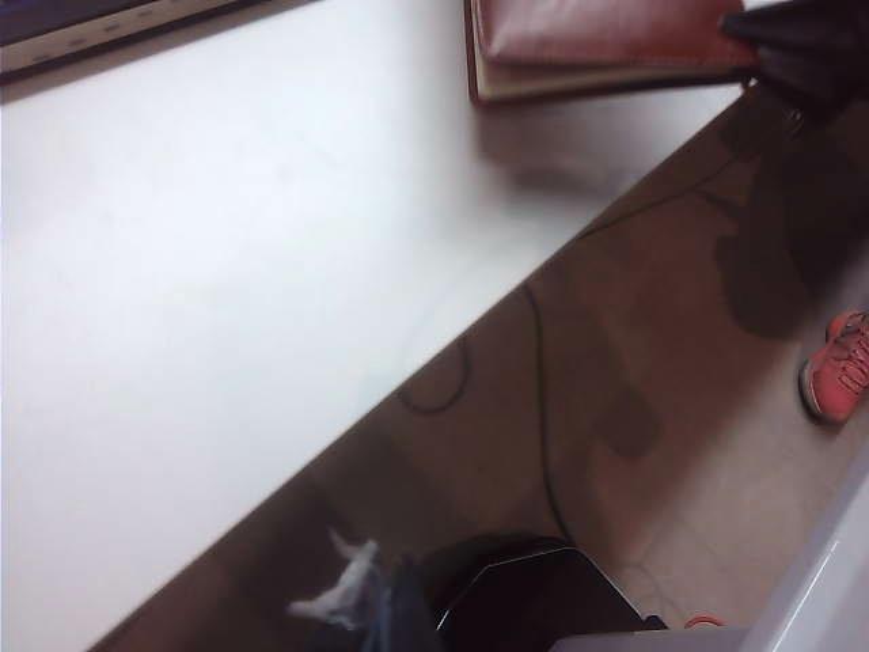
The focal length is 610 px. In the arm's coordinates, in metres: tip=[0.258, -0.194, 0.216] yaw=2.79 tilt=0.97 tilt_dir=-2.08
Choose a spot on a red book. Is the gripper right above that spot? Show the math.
Red book: pixel (599, 35)
Going straight down, the gripper lands at: (320, 606)
Offset right in the image ≈ 0.108 m
Offset up in the image ≈ 0.266 m
Image right, in the arm's axes = (cos(yaw), sin(yaw)) = (cos(2.79), sin(2.79)) = (-0.939, 0.344)
Image up, in the arm's axes = (-sin(yaw), cos(yaw)) = (-0.344, -0.939)
Move = offset right × image right + offset up × image up = 0.108 × (-0.939, 0.344) + 0.266 × (-0.344, -0.939) = (-0.193, -0.213) m
New position = tip + move = (0.258, -0.194) + (-0.193, -0.213) = (0.065, -0.407) m
Length of the move = √((-0.193)² + (-0.213)²) = 0.287 m
Lined up (within 0.02 m)? 0.287 ≥ 0.02, so no
